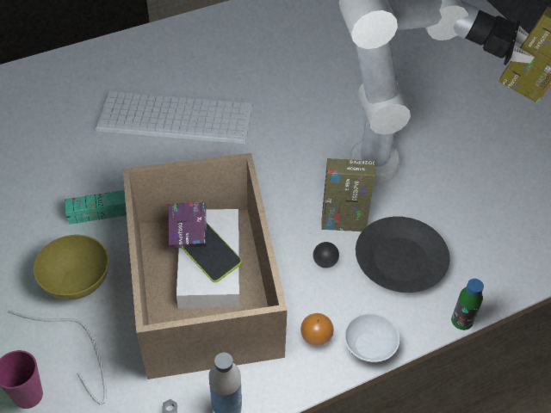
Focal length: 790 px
Pixel (139, 160) sits 6 feet from the camera.
The box located at (347, 194) sits 5 feet from the camera.
The plate located at (402, 254) sits 5 feet from the camera.
The bowl located at (371, 337) sits 5 feet from the camera.
